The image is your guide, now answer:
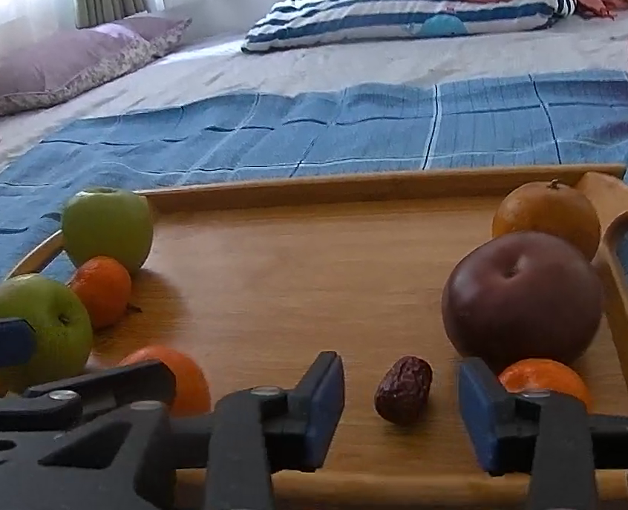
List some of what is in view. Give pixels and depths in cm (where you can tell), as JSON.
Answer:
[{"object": "small orange", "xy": [544, 383]}, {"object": "wooden tray", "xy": [336, 234], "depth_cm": 34.5}, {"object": "small brown date", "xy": [404, 388], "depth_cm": 19.7}, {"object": "dark red apple", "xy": [522, 299], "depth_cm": 19.2}]

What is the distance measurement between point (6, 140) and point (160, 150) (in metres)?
0.617

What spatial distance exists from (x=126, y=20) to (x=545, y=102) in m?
1.470

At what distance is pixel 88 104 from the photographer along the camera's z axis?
102.2cm

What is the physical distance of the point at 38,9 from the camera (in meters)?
1.431

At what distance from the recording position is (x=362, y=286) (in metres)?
0.293

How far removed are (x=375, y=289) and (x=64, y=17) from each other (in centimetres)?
172.9

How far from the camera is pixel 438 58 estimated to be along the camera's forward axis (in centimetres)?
83.7

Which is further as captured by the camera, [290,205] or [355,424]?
[290,205]

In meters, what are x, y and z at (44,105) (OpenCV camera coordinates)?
(-0.673, -0.352, 1.214)

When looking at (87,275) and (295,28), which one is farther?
(295,28)

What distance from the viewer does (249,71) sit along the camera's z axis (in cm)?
99.8

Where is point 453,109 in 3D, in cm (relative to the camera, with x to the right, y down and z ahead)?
(14.2, -15.1, 54.8)

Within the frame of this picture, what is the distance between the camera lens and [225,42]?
1528 millimetres

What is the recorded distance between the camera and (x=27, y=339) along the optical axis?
211 mm

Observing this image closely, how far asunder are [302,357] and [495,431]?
16.6 centimetres

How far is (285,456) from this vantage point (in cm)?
9.4

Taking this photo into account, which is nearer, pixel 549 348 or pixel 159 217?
pixel 549 348
